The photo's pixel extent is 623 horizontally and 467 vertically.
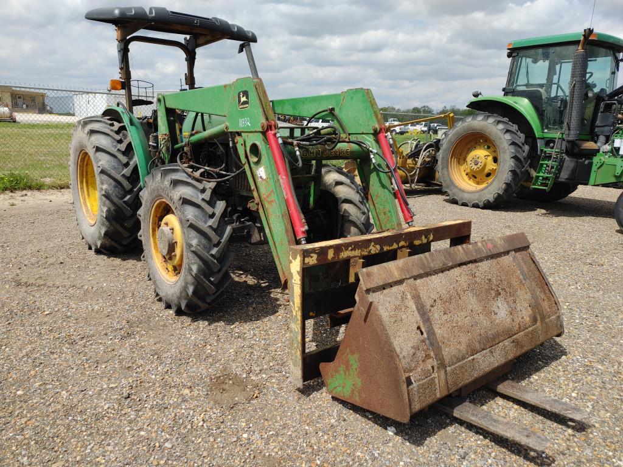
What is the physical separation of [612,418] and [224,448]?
2.05 metres

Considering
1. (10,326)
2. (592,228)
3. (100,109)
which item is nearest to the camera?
(10,326)

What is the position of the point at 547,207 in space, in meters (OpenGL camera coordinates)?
(4.40, 0.48, -8.84)

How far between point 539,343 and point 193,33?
4.36 meters

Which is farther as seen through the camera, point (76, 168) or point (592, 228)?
point (592, 228)

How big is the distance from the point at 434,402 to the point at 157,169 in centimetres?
273

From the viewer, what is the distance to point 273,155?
3.09 metres

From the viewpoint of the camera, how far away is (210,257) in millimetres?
3318

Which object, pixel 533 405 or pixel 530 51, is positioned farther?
pixel 530 51

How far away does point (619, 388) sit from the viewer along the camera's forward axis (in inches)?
111

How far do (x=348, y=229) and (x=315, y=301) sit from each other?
4.52ft

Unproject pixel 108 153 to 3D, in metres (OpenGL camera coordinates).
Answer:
(-2.02, 0.80, -4.71)

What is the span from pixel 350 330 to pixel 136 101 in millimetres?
4138

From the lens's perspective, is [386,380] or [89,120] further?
[89,120]

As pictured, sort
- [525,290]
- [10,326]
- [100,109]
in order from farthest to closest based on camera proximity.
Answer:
[100,109] → [10,326] → [525,290]

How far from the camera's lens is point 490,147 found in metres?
8.38

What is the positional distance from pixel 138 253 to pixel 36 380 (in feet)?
8.56

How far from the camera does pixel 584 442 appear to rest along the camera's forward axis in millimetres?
2344

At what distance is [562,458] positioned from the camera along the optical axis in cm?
224

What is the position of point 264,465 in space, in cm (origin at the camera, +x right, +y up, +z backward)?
(-21, -107, -218)

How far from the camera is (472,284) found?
8.95ft

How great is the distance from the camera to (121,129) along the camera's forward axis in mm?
5062

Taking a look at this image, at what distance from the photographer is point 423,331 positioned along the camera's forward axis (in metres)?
2.39
